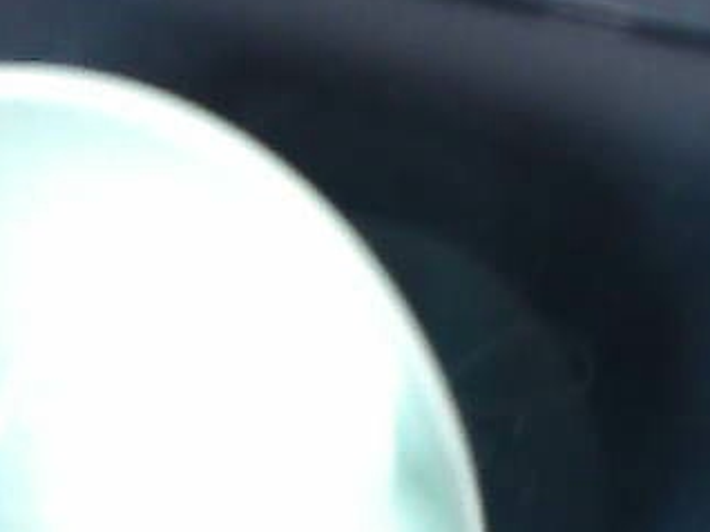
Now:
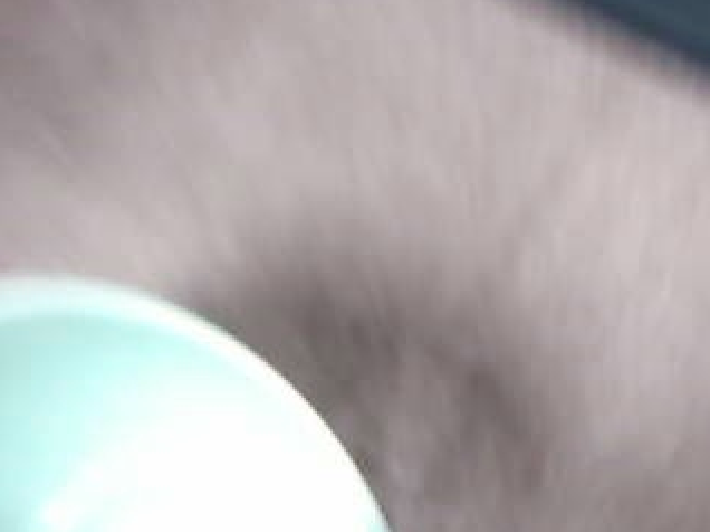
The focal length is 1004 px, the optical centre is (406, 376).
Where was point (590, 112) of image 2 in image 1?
out of view
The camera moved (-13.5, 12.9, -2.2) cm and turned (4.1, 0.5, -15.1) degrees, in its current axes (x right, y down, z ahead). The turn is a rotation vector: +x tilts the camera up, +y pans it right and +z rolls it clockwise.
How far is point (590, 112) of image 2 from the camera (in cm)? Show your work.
In image 1: out of view, so can't triangulate
Depth by eye ≈ 19.9 cm
